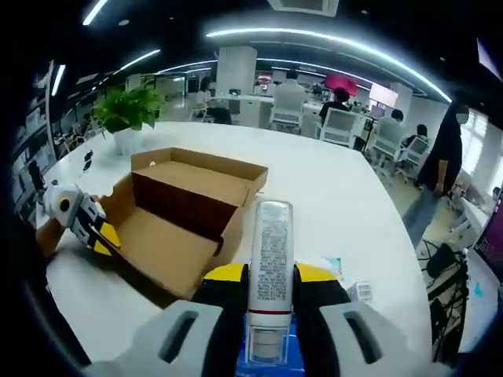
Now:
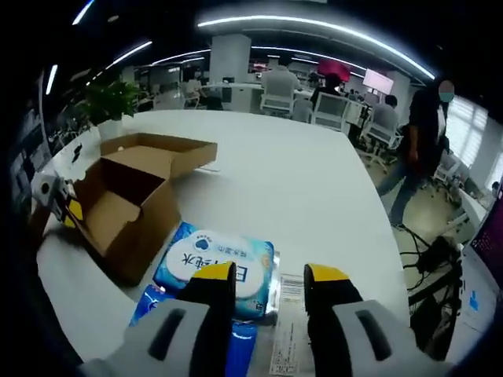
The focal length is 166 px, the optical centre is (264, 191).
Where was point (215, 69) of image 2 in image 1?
[222, 80]
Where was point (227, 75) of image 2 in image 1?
[234, 87]
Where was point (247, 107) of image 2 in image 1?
[257, 120]
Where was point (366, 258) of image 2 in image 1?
[395, 266]
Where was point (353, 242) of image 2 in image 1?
[384, 253]
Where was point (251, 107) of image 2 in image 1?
[259, 120]
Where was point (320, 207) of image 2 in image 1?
[357, 226]
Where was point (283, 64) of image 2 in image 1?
[291, 78]
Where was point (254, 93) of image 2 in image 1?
[262, 105]
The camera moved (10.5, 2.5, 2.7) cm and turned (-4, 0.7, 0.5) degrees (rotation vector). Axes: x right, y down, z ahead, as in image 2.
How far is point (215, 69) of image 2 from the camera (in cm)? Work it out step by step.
In image 1: (222, 80)
Lens distortion: too large to triangulate
Depth: about 344.8 cm
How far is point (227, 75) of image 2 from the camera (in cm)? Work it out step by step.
In image 1: (234, 87)
Lens distortion: too large to triangulate
Depth: about 357.6 cm
